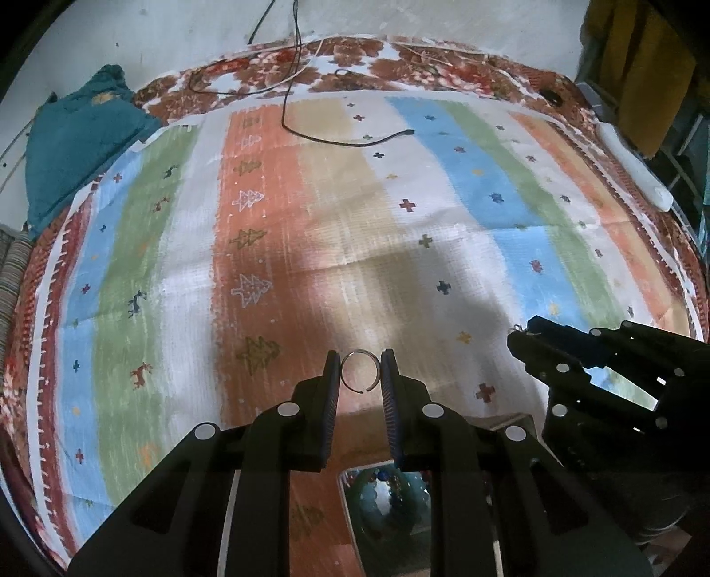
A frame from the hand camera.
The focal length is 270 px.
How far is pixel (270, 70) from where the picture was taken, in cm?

48.7 centimeters

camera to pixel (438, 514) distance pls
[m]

0.042 meters

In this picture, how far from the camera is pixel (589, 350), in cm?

11.0 centimeters

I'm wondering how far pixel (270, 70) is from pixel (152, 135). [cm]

32.8 centimeters

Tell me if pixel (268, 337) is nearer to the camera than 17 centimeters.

nope

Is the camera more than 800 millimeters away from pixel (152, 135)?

nope

